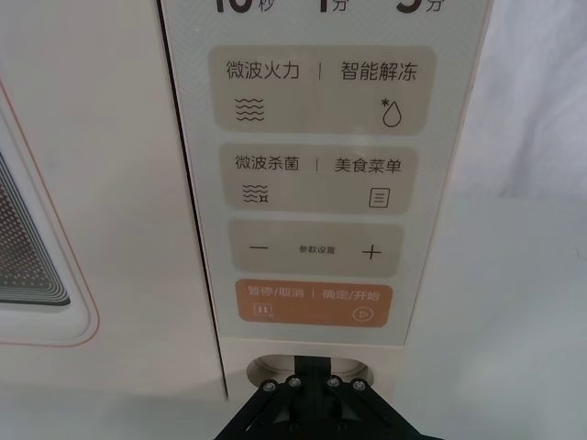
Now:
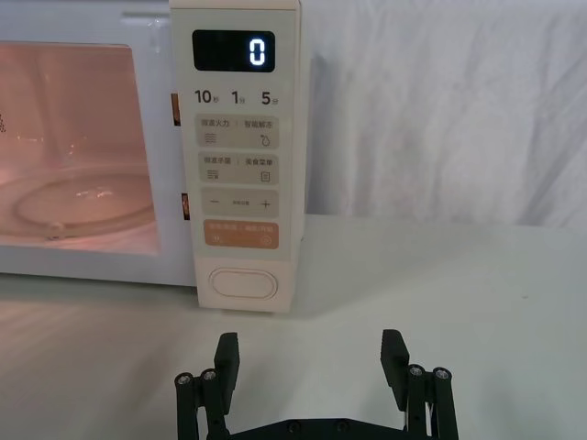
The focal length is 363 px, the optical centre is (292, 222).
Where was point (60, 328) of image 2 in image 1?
out of view
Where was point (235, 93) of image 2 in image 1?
out of view
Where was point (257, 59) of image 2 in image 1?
out of view
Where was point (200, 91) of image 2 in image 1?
out of view
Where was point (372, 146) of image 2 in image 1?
hidden
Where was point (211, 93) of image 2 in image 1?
out of view
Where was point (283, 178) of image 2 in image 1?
[422, 200]
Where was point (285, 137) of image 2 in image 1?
[445, 105]
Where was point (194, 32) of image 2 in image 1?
out of view
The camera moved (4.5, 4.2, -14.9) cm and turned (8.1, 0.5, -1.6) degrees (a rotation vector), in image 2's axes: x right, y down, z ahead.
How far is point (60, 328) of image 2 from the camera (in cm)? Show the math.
Same point in image 1: out of view, so can't triangulate
Estimated depth: about 30.6 cm
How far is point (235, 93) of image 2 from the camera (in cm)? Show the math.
Same point in image 1: out of view, so can't triangulate
Estimated depth: about 23.9 cm
